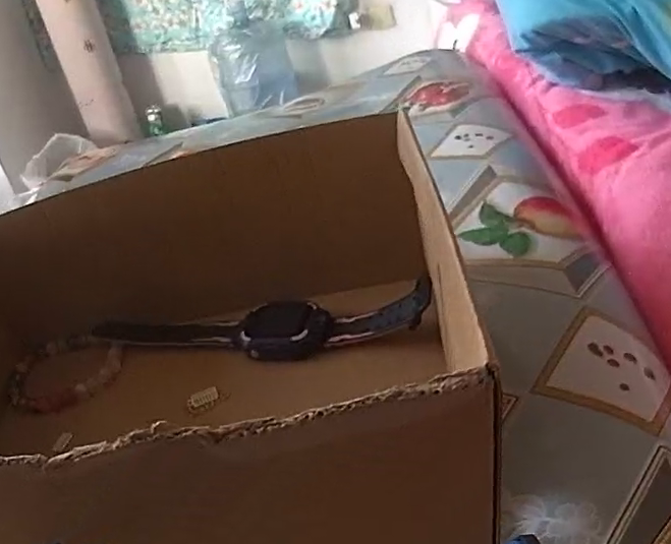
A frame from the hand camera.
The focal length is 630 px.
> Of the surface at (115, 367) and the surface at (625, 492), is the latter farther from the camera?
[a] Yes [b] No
b
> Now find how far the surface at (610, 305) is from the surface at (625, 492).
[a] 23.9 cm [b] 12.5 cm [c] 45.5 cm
b
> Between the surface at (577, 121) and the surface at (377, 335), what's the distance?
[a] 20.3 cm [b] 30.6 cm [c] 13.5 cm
b
